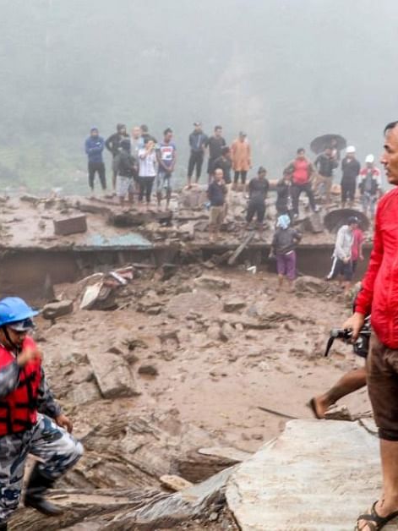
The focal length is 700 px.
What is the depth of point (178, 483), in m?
5.035
